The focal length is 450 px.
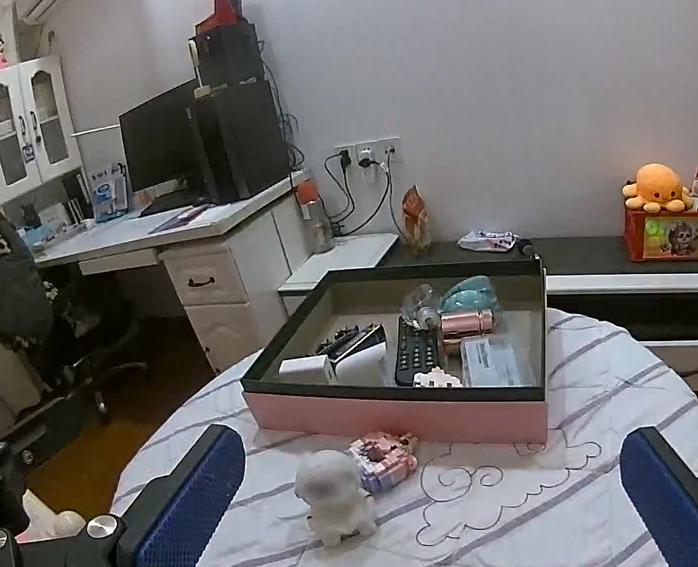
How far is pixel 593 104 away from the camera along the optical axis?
1.163 m

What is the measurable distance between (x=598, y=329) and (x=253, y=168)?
1244 millimetres

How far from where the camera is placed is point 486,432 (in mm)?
340

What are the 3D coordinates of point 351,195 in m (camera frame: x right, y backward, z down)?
(0.003, -1.634, -0.322)

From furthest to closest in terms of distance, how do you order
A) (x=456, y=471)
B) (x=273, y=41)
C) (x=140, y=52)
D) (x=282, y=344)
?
1. (x=140, y=52)
2. (x=273, y=41)
3. (x=282, y=344)
4. (x=456, y=471)

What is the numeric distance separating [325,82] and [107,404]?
67.32 inches

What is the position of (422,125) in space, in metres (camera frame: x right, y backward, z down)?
(0.229, -1.422, -0.528)

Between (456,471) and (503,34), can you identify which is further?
(503,34)

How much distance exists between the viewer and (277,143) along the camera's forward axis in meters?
1.540

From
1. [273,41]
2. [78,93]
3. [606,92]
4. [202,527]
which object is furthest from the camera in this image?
[78,93]

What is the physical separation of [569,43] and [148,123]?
159.2 cm

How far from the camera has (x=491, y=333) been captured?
440 mm

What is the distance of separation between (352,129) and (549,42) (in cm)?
72.7

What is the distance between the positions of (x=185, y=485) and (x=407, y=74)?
1.483 m

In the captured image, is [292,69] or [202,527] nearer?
[202,527]

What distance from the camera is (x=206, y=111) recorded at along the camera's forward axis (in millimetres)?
1316

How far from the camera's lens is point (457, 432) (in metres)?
0.350

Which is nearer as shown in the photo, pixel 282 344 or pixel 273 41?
pixel 282 344

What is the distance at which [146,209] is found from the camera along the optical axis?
5.953ft

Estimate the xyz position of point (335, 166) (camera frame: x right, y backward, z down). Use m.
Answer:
(-0.056, -1.603, -0.424)

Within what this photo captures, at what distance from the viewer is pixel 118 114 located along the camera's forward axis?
1931 mm

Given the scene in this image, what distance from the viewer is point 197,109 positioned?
132.1 cm

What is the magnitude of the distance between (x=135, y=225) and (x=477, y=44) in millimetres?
1410
